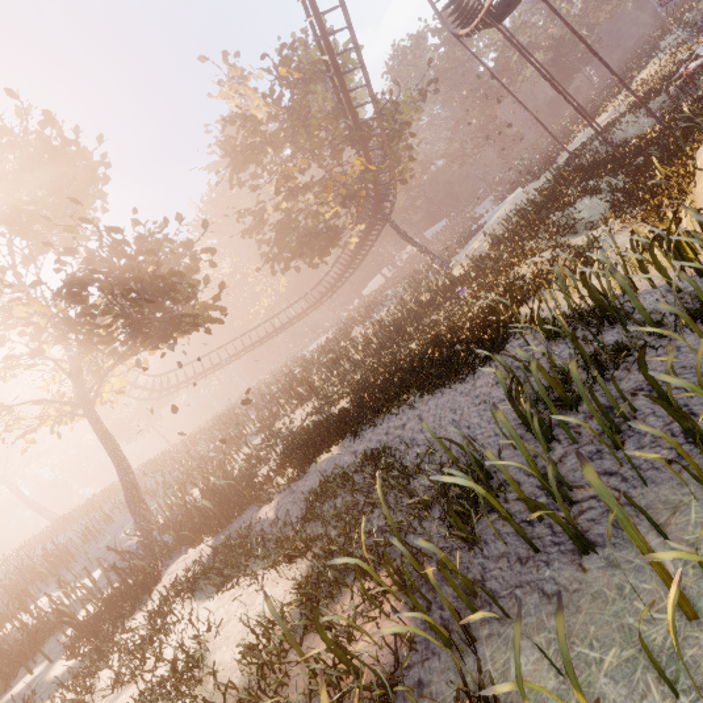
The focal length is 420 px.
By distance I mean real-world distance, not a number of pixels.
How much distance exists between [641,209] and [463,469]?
42.3ft

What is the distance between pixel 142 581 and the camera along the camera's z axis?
38.5ft

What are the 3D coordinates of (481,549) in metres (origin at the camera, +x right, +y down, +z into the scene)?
(1.33, 2.00, 4.30)

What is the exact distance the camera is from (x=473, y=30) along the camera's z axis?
2220cm

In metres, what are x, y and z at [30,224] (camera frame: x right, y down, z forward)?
(-10.98, -4.43, 14.89)

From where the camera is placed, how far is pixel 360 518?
6881 mm

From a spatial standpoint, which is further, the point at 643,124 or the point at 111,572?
the point at 643,124

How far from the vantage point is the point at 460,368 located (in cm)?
961

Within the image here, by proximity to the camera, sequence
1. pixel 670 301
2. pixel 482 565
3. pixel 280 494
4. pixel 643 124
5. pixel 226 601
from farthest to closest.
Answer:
pixel 643 124 → pixel 280 494 → pixel 226 601 → pixel 670 301 → pixel 482 565

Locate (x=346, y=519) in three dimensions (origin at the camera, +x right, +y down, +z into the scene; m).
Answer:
(-0.06, 2.61, 6.73)

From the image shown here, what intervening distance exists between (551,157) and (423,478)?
130ft

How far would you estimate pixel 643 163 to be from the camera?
16517 millimetres

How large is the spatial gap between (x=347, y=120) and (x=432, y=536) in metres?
24.8

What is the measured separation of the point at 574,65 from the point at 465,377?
208 feet

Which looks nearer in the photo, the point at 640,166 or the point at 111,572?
the point at 111,572

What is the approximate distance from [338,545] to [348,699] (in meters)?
2.67

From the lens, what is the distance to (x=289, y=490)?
36.2ft

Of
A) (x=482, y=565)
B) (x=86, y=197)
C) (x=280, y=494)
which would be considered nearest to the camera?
(x=482, y=565)

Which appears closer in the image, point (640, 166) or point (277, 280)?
point (640, 166)

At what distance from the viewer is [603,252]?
7.60 metres

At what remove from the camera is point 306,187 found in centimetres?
2532

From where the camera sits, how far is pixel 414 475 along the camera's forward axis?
6929 millimetres

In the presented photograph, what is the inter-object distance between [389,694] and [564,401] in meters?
3.66
